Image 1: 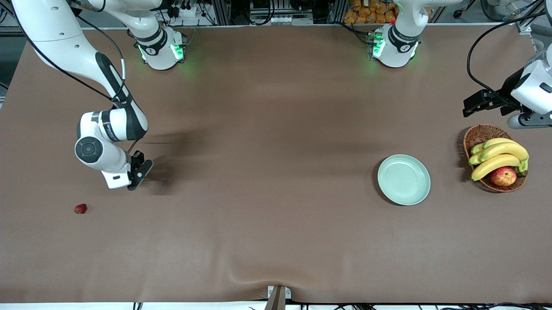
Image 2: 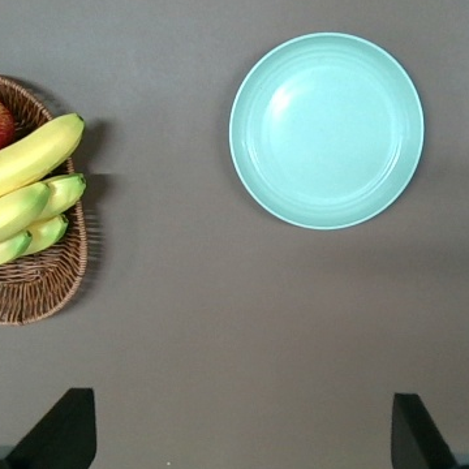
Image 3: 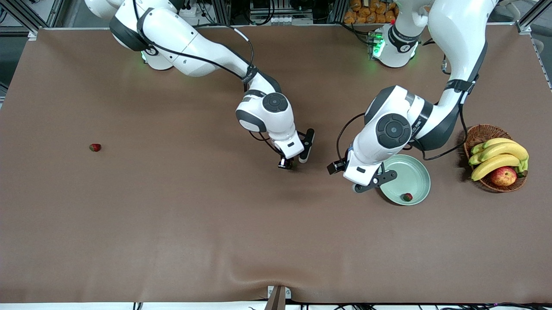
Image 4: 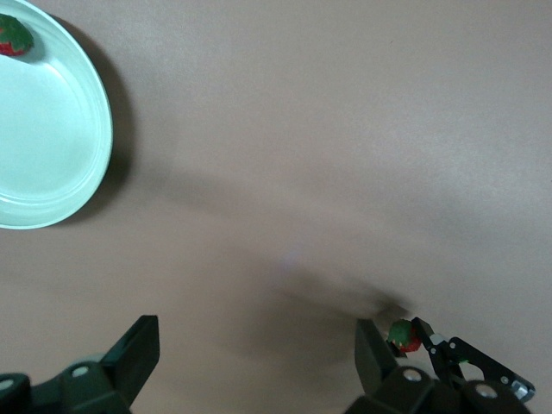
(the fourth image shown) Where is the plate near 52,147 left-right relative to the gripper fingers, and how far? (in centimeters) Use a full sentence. The lateral offset of the plate near 52,147 from the gripper fingertips is 20.2 centimetres left.
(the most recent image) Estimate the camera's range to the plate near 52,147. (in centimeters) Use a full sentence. The camera sees the plate near 52,147 at a depth of 30.9 centimetres.
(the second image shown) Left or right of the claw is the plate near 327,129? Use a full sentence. To bring the tool in line with the plate near 327,129, nudge it right.
